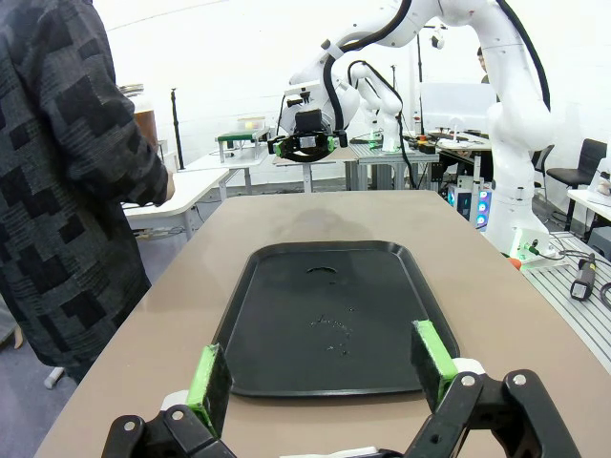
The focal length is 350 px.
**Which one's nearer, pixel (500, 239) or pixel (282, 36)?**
pixel (500, 239)

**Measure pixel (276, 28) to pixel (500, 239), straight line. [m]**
3.17

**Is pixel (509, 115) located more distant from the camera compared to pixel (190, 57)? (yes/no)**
no

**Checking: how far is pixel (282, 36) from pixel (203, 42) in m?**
0.82

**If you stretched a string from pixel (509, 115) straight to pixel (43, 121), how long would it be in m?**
0.86

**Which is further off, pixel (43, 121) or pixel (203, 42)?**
pixel (203, 42)

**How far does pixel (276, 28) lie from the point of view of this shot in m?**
3.03

